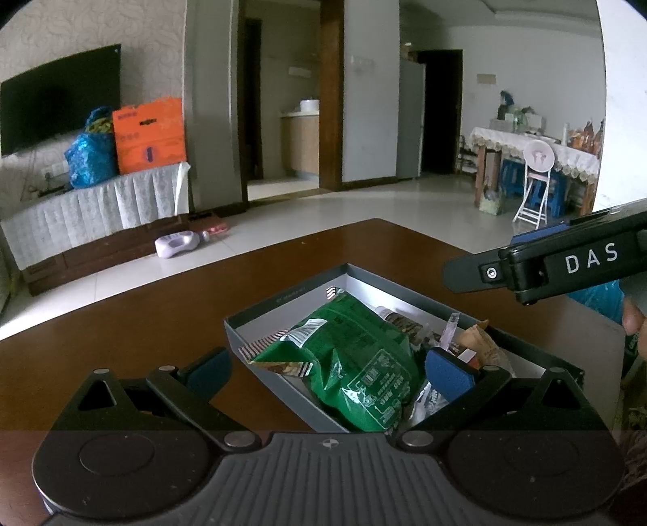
(1) More than 17 ft between the camera and point [473, 35]? True or false?
Solution: False
(2) Could you tell me how far apart point [415, 406] and point [152, 134] really are?
Solution: 5.8 ft
(3) Work out how far point [196, 114] is from the camera's viewpoint.
Solution: 5.7 ft
(4) Depth of point [152, 134] from the viewer?
Solution: 4.3 ft
(5) What's the distance to point [290, 67] from the camera position?
Solution: 10.0 ft
(6) Measured from the camera, is point [373, 186] farther than point [415, 406]? True or false?
Solution: True
